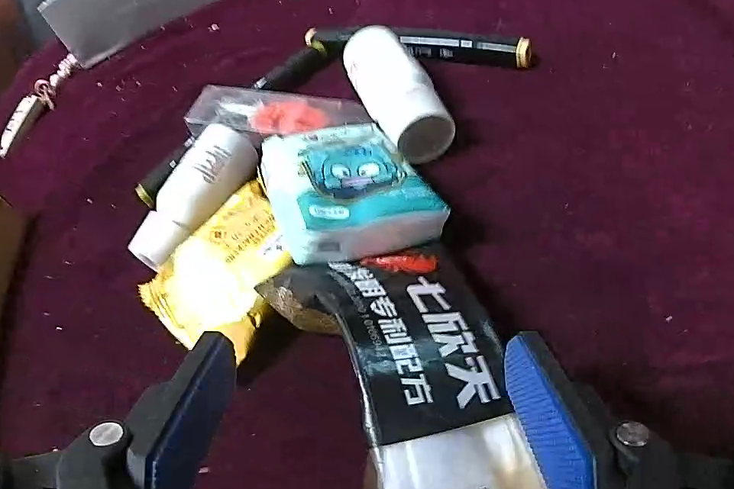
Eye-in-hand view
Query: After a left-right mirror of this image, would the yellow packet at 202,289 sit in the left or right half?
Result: Right.
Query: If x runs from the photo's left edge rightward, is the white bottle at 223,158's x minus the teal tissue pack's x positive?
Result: No.
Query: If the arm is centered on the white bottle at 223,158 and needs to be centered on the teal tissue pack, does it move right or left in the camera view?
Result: Right.
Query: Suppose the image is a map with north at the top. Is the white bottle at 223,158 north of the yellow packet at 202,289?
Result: Yes.
